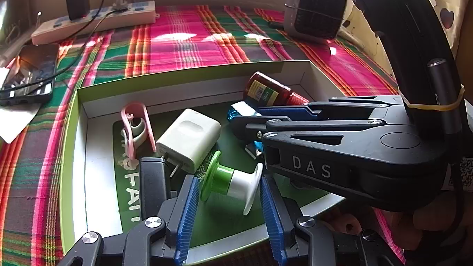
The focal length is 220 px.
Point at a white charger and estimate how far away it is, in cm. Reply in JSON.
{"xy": [190, 138], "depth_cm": 14.7}
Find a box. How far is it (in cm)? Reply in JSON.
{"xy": [98, 180], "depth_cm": 13.3}
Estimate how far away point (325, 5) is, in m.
0.32
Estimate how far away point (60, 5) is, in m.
0.36
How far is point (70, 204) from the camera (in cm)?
9.5
